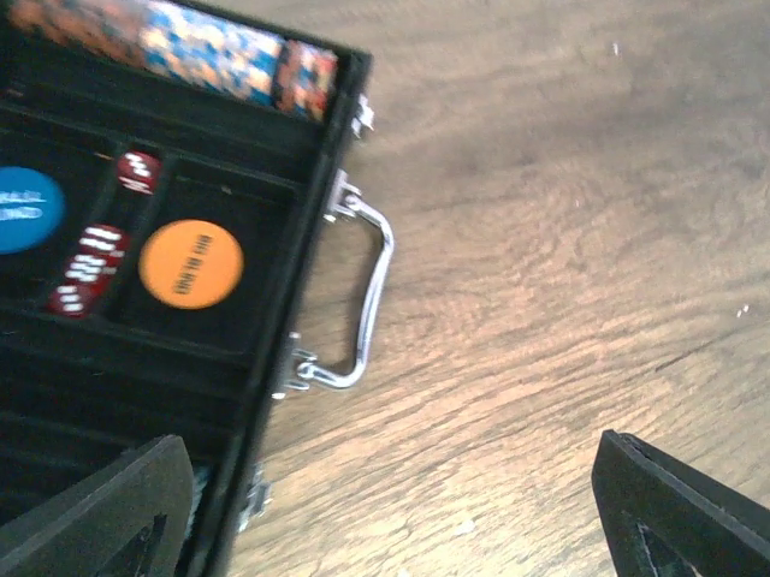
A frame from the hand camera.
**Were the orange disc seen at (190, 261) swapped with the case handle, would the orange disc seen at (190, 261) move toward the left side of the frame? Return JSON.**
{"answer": "no"}

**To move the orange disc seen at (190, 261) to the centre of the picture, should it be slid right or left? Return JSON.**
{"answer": "right"}

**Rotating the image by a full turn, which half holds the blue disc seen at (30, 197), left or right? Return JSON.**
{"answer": "left"}

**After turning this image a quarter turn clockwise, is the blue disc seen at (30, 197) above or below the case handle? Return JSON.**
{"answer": "above"}

